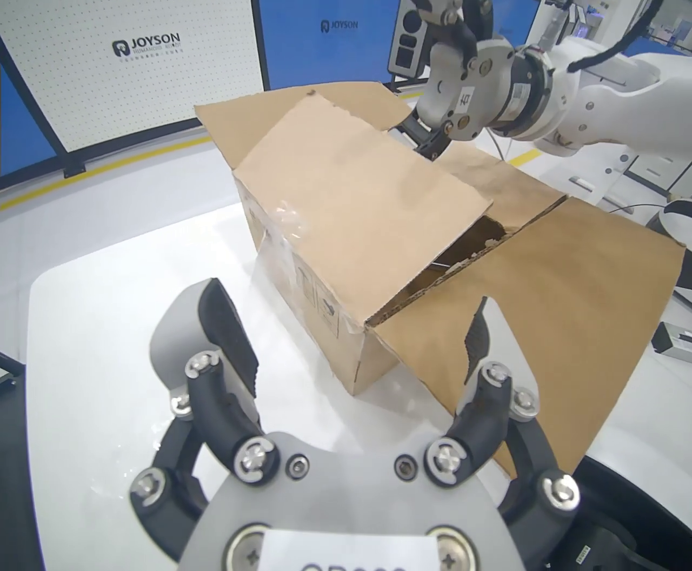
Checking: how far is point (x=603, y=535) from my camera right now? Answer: About 17.9in.
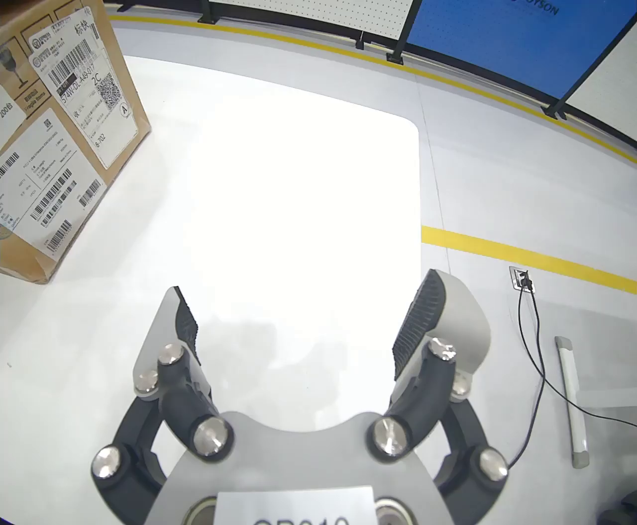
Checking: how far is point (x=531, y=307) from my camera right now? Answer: About 39.2in.
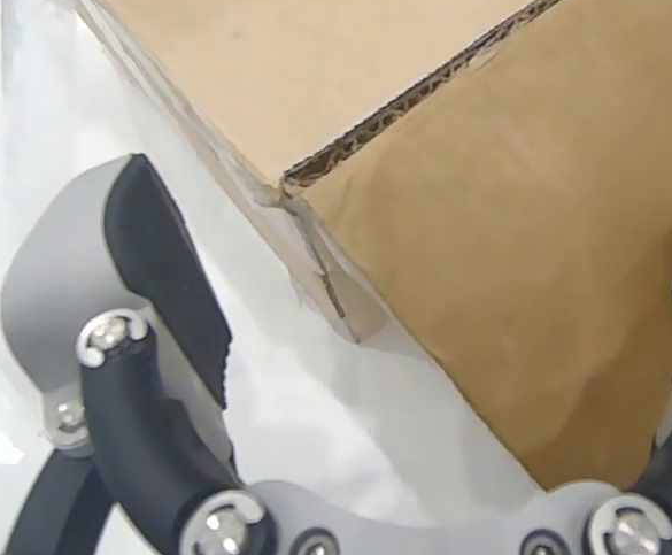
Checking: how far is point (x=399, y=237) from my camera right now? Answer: About 4.6in.
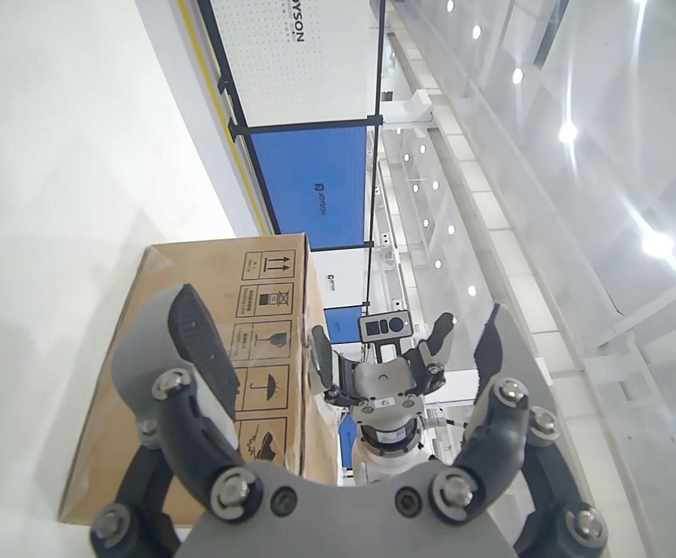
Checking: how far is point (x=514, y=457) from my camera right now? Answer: About 2.5in.
